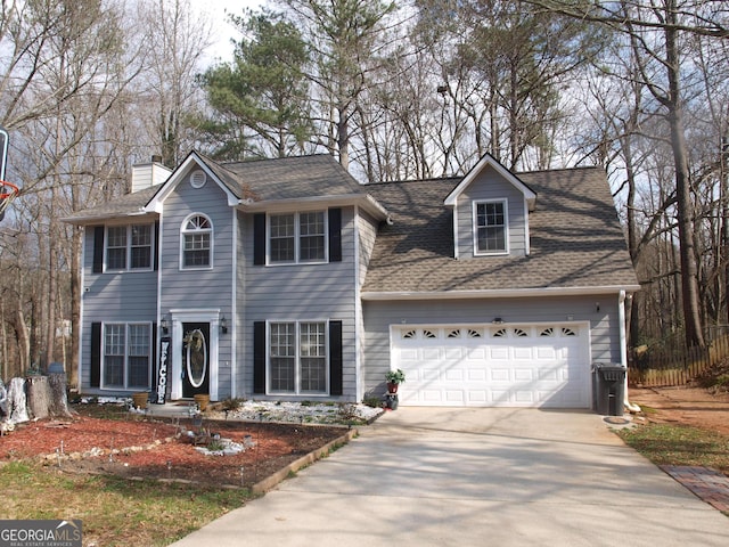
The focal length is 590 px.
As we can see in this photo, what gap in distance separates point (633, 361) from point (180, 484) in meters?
16.1

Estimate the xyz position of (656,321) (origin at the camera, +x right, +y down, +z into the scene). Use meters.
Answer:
(19.57, 3.24, 39.56)

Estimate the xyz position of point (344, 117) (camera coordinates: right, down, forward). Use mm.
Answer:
(-843, -6574, 24969)

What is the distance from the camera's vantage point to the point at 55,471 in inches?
290

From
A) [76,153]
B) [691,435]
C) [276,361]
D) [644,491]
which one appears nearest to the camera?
[644,491]

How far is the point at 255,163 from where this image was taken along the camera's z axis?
1720 centimetres

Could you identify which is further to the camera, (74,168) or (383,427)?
(74,168)

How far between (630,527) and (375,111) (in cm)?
2251

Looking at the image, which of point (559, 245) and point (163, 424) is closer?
point (163, 424)

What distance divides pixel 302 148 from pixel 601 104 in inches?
514

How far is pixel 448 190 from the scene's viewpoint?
17.4 meters

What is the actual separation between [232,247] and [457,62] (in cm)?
1458

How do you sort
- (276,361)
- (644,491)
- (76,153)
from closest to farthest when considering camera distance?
(644,491) < (276,361) < (76,153)

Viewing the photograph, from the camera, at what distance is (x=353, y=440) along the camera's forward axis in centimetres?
1008

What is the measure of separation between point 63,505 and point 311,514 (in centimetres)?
255

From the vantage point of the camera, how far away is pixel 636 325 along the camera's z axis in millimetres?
25297

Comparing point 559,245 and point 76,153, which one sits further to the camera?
point 76,153

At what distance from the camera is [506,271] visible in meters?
14.0

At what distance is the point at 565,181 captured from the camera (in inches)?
678

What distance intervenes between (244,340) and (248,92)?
13568mm

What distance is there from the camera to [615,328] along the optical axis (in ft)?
43.5

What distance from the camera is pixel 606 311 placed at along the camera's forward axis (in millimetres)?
13344

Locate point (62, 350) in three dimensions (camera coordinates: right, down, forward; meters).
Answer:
(-14.97, 3.81, 29.23)
